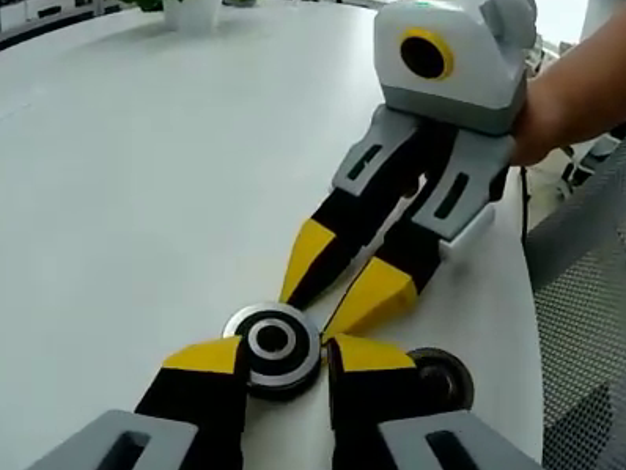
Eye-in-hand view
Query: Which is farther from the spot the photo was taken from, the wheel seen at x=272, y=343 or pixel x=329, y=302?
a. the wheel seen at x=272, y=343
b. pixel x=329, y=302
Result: b. pixel x=329, y=302
